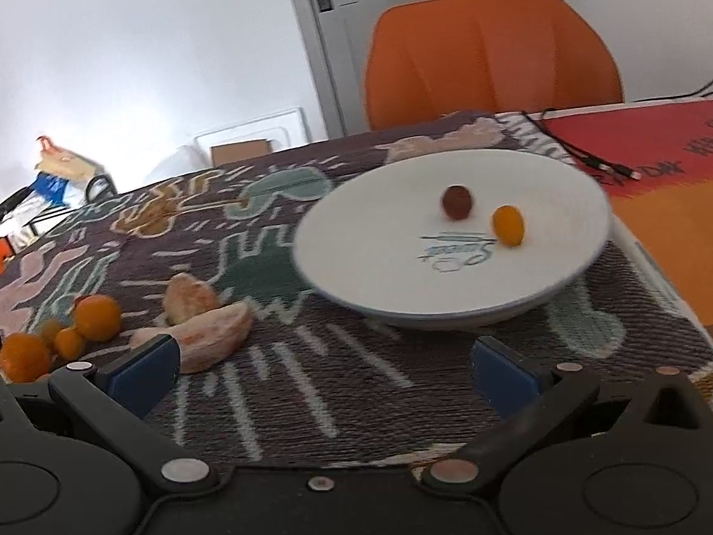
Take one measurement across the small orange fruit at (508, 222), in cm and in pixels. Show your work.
Real span ≈ 2.7 cm
Edge pixels: (508, 205), (508, 247)
Apparent span = 247 - 205 = 42 px
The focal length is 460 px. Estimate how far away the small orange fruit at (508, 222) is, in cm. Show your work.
Depth = focal length × real span / apparent span = 460 × 2.7 / 42 = 29.6 cm
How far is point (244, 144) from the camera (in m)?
1.789
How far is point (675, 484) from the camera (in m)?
0.042
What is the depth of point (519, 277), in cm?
25.3
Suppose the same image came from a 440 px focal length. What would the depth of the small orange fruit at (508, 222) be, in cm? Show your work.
Depth = focal length × real span / apparent span = 440 × 2.7 / 42 = 28.3 cm
